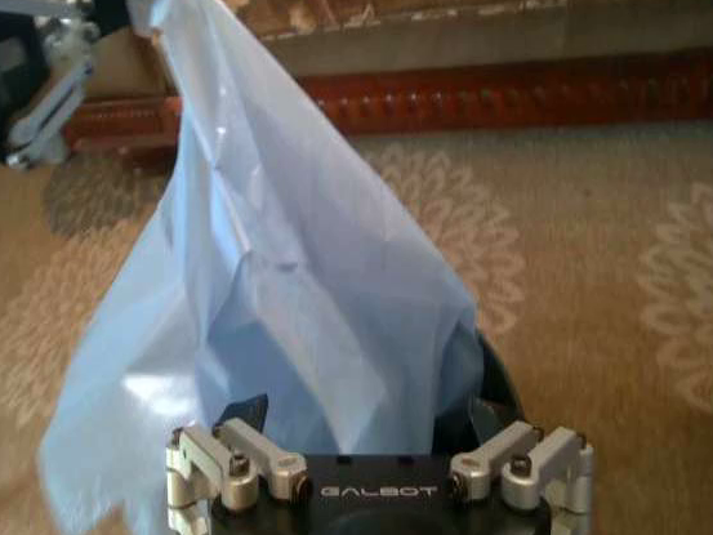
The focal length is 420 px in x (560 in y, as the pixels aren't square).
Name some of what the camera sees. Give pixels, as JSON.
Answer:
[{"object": "bag", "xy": [301, 288]}]

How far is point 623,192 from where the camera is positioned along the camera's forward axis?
693mm

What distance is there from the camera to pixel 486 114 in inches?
26.99

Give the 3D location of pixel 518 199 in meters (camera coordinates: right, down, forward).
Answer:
(0.276, -0.087, 0.721)

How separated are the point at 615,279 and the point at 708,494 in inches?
9.01

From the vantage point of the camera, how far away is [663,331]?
1.861ft

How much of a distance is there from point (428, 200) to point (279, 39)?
0.321m

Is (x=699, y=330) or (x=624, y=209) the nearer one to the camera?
(x=699, y=330)

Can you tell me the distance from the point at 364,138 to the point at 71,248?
61.6 cm

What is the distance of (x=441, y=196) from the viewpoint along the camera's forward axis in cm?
74.8

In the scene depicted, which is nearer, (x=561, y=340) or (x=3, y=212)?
(x=561, y=340)

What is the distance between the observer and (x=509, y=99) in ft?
2.187

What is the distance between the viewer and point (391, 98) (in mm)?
695

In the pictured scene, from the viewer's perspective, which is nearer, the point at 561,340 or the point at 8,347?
the point at 561,340

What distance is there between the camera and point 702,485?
47.5 cm

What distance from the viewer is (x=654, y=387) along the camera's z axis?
0.534 meters

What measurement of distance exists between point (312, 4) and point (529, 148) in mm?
447

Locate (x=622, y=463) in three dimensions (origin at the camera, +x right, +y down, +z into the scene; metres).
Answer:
(0.311, 0.172, 0.497)
